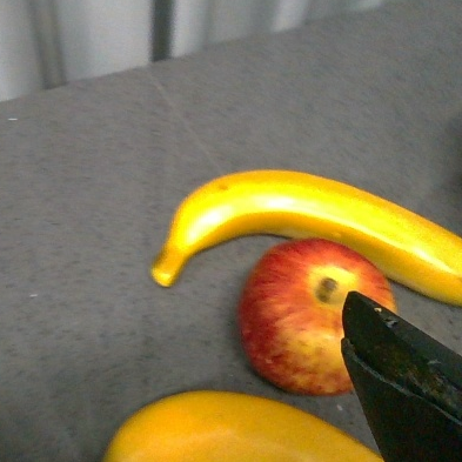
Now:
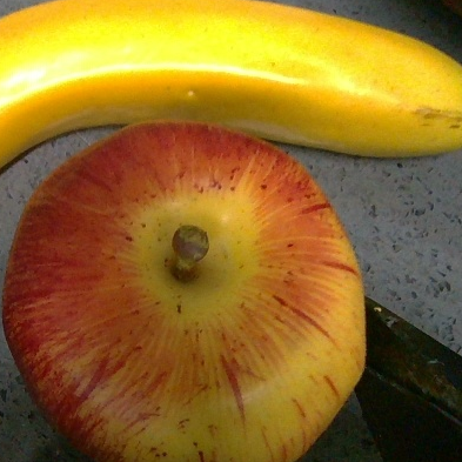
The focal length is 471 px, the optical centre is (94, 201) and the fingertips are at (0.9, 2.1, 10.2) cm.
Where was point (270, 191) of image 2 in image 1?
[365, 275]
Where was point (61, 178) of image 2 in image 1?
[283, 246]
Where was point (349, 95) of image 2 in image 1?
[422, 259]
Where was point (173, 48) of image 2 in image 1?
[335, 210]
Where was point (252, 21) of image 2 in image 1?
[379, 209]
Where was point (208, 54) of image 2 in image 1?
[352, 218]
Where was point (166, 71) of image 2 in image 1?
[329, 219]
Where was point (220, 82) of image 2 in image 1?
[354, 232]
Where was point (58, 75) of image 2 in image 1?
[278, 206]
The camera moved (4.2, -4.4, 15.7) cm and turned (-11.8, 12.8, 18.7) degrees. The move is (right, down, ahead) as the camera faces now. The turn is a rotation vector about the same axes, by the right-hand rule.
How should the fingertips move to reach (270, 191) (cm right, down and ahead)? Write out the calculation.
In image 1: (365, 275)
Lens distortion: small
Corrected for the turn = (365, 275) rotated by (11.8, -12.8, -18.7) degrees = (235, 110)
Shift in y = 110 - 191 = -81 px
Pixels from centre = 110 - 201 = -91 px
Depth = (focal length * move down - pixels from centre * move ahead) / shift = (471 * (-4.4) - (-91) * 15.7) / (-81) = (-2072.4 - (-1428.7)) / (-81) = -643.7 / (-81) = 7.9 cm
Right of the camera = (x - centre x) * depth / focal length = (270 - 94) * 7.9 / 471 = 3.0 cm
Down from the camera = (y - centre y) * depth / focal length = (191 - 201) * 7.9 / 471 = -0.2 cm
From the fingertips = (right, down, depth) - fingertips = (3.0, -0.2, 7.9) - (0.9, 2.1, 10.2) = (2.1, -2.3, -2.3) cm
Is that point where the fingertips would close? no
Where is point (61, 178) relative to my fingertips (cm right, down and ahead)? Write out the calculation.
In image 1: (283, 246)
Lens distortion: small
Corrected for the turn = (283, 246) rotated by (11.8, -12.8, -18.7) degrees = (161, 107)
Shift in x = 161 - 61 = 100 px
Pixels from centre = 161 - 94 = 67 px
Depth = (focal length * move right - pixels from centre * move ahead) / shift = (471 * 4.2 - 67 * 15.7) / 100 = (1978.2 - 1051.9) / 100 = 926.3 / 100 = 9.3 cm
Right of the camera = (x - centre x) * depth / focal length = (61 - 94) * 9.3 / 471 = -0.7 cm
Down from the camera = (y - centre y) * depth / focal length = (178 - 201) * 9.3 / 471 = -0.5 cm
From the fingertips = (right, down, depth) - fingertips = (-0.7, -0.5, 9.3) - (0.9, 2.1, 10.2) = (-1.6, -2.6, -0.9) cm
Is that point where the fingertips would close? no
